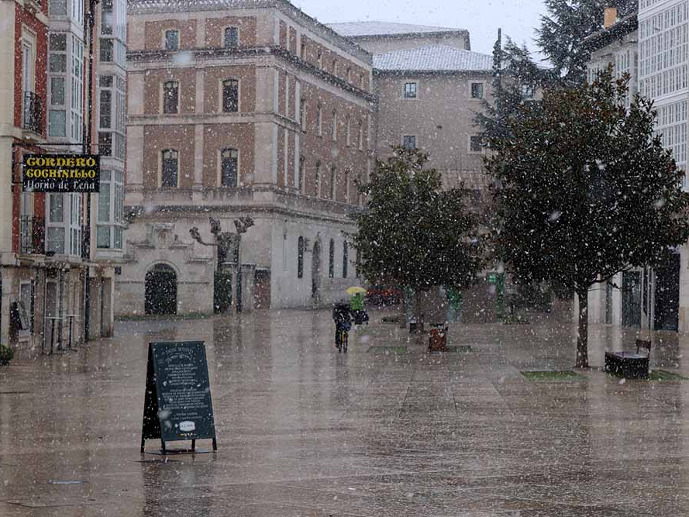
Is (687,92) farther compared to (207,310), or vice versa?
(207,310)

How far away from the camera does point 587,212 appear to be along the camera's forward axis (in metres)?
26.1

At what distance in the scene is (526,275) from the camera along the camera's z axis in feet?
90.3

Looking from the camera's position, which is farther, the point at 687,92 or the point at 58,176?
the point at 687,92

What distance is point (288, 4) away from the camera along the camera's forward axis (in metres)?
75.3

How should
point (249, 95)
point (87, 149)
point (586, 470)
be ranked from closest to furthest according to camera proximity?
1. point (586, 470)
2. point (87, 149)
3. point (249, 95)

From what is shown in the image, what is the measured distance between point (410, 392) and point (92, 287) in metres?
20.2

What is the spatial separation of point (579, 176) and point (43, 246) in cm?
1387

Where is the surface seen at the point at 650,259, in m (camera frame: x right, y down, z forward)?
(6.40, 0.02, 26.74)

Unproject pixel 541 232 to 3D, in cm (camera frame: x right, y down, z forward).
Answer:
(407, -53, 2652)

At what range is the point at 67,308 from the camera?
35749 millimetres

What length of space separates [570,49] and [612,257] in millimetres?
41151

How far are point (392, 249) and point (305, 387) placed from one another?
20.0 m

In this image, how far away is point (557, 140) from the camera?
26.2 m

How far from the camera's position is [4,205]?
29.1m

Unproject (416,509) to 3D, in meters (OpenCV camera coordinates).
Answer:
(0.59, 2.07, 10.56)

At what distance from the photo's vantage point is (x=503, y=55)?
223ft

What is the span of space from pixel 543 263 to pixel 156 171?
51.2 meters

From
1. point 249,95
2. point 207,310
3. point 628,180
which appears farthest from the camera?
point 249,95

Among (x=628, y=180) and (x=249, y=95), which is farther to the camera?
(x=249, y=95)

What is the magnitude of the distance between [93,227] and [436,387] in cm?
1910

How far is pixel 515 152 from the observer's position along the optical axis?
26.5 m

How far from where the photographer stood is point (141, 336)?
41.9 metres
